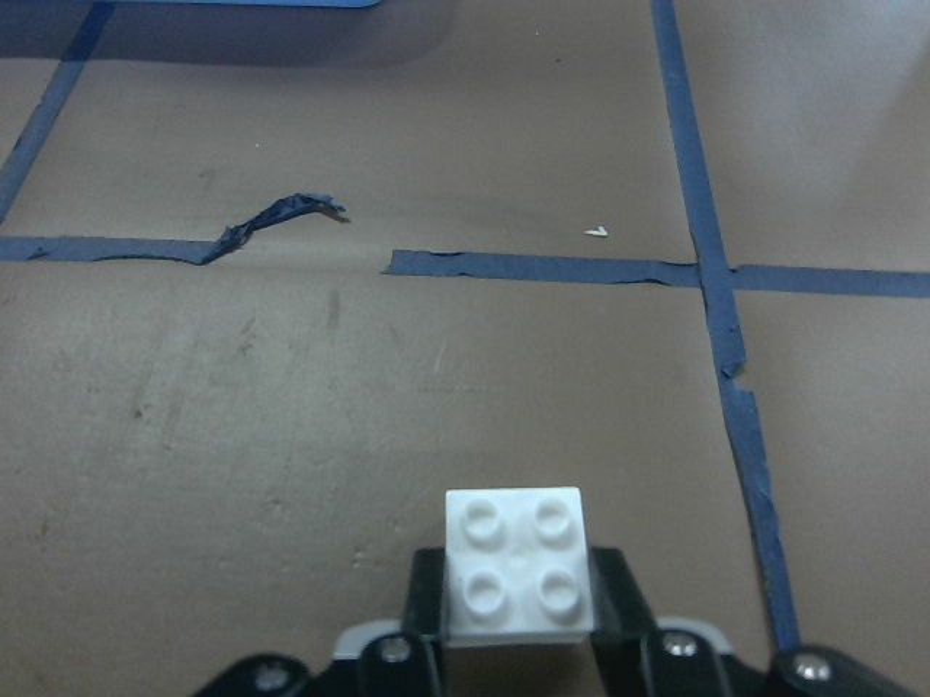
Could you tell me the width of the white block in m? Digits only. 0.031
